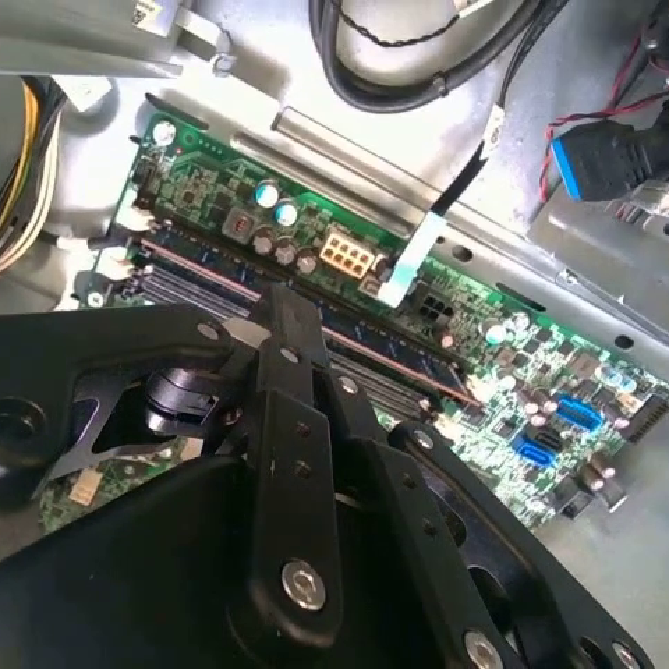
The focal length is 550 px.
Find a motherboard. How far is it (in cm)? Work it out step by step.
Location: (534, 403)
Edges: (122, 194), (611, 457)
Apparent size = sqrt((611 - 122)**2 + (457 - 194)**2) = 555 px
Actual size ~ 24.4 cm
Distance = focal length * actual size / apparent size = 550 * 24.4 / 555 = 24.2 cm
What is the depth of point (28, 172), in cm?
20.7
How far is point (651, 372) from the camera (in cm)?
23.8
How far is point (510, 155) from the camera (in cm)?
21.3
